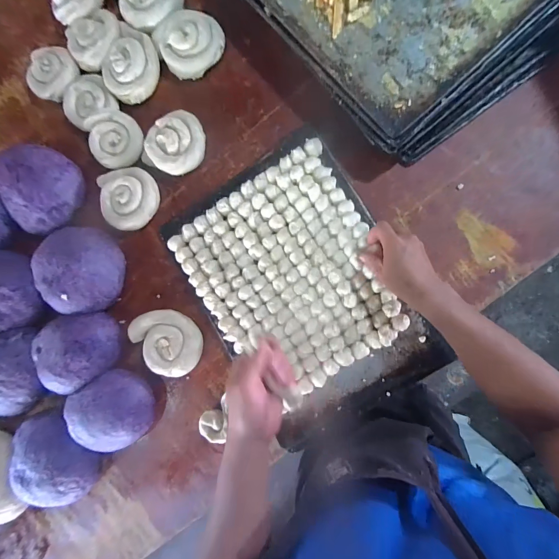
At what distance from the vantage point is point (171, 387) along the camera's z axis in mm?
558

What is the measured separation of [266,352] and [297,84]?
46.7cm

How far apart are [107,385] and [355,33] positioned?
704 mm

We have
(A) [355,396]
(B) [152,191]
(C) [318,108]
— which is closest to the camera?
(A) [355,396]

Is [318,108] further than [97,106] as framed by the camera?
No

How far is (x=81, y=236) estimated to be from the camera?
59.8 centimetres

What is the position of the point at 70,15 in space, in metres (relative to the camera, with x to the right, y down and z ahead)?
(-0.381, -0.483, 0.630)

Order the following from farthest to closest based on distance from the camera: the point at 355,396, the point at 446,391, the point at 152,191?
the point at 446,391 → the point at 152,191 → the point at 355,396

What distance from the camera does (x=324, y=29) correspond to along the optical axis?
0.480m

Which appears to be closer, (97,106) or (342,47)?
(342,47)

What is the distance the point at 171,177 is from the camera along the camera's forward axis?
58.0 cm

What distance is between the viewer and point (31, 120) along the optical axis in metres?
0.680

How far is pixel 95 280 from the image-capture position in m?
0.569

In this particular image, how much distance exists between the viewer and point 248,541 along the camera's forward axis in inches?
12.48

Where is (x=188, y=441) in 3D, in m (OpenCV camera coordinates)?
(-0.168, 0.309, 0.551)

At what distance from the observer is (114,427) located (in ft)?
1.716

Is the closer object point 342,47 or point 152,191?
point 342,47

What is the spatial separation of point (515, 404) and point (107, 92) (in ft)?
2.677

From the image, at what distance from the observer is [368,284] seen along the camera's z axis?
46.2 cm

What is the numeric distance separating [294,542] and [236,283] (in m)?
0.360

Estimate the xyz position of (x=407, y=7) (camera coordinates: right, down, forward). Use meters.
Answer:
(0.192, -0.397, 0.454)

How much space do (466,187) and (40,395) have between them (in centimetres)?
87.6

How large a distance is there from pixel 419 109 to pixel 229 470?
53.9cm
